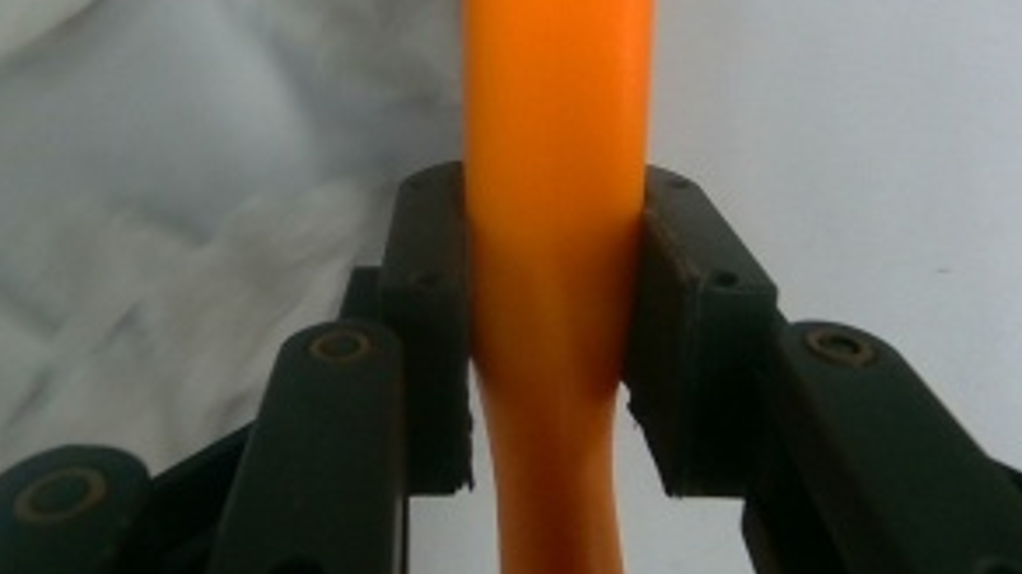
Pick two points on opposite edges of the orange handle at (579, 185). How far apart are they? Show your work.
True size: about 2.1 cm
Edge pixels: (467, 185), (642, 185)
Size in the image = 642 - 467 = 175 px
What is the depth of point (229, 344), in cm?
14.8
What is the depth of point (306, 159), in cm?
15.0
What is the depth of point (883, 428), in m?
0.060
